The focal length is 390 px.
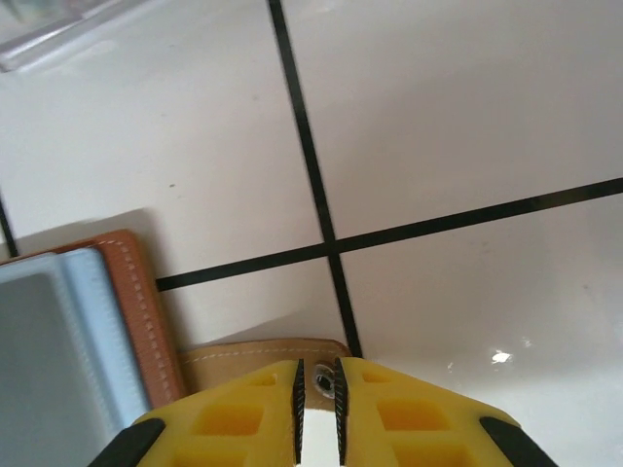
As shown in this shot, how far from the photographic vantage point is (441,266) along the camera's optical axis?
10.7 cm

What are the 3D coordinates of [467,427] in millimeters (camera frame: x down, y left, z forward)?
(30, -25, 60)

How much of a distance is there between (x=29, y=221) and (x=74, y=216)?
16 millimetres

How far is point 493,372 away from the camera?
11.0 cm

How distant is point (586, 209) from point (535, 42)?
4.6 centimetres

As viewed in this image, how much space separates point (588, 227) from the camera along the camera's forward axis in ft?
0.334

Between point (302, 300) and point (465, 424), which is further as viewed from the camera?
point (302, 300)

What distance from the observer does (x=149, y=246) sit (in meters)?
0.116

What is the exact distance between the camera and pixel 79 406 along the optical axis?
11.5 centimetres

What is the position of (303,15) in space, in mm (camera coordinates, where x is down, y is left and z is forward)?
(-60, 2, 103)

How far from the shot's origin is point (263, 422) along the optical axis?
0.063 metres

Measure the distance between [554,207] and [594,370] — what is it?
1.86 inches

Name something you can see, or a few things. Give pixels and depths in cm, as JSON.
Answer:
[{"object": "bench", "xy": [501, 356], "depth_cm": 10.9}, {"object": "card holder", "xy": [137, 292], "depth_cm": 11.3}]

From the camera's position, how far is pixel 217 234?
0.373 ft

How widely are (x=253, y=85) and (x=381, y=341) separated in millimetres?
82

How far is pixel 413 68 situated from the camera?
10.2 centimetres

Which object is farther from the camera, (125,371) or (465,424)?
(125,371)

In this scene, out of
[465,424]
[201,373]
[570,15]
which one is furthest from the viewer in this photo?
[201,373]
